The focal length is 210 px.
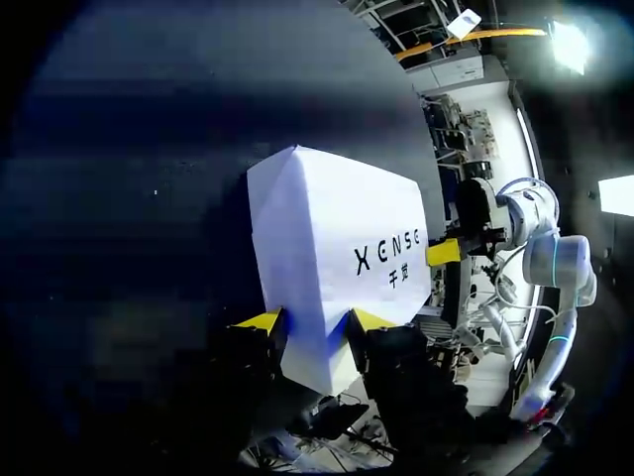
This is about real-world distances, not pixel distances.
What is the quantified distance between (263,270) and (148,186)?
7.8 centimetres

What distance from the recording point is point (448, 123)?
3.301 m

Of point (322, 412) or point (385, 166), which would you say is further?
point (322, 412)

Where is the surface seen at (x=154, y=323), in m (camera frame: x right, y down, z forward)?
(-0.080, 0.044, 0.071)

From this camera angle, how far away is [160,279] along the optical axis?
7.8 centimetres

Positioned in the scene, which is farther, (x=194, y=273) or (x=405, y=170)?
(x=405, y=170)

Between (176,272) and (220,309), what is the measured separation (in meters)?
0.032

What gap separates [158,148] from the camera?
7.7 cm

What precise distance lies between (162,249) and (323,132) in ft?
0.512

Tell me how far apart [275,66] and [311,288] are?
0.576 ft

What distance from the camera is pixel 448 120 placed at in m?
3.281

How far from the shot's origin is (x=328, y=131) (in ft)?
0.583

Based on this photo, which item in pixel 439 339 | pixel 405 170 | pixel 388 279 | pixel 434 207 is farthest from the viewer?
pixel 439 339

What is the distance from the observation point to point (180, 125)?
3.36 inches

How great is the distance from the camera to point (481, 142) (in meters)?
3.174

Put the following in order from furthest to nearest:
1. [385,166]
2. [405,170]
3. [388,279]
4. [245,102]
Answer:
[405,170] > [385,166] > [388,279] > [245,102]

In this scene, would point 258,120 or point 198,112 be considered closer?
point 198,112

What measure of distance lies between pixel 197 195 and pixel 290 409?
168 millimetres

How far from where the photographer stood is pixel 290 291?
0.106 m

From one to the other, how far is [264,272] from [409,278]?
13.3cm

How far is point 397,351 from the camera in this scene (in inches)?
2.73

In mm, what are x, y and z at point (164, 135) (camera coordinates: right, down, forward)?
(-81, -52, 79)

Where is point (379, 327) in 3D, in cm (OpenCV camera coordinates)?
(2.8, 4.3, 8.6)
